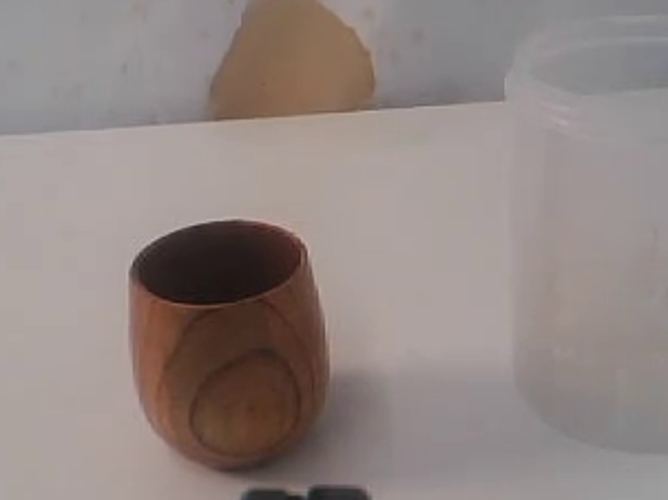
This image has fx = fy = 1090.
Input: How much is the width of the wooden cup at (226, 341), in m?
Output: 0.071 m
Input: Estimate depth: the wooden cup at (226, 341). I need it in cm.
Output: 37.2 cm
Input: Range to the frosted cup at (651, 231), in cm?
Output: 36.0 cm
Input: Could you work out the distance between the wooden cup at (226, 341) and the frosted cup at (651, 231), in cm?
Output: 14.6 cm
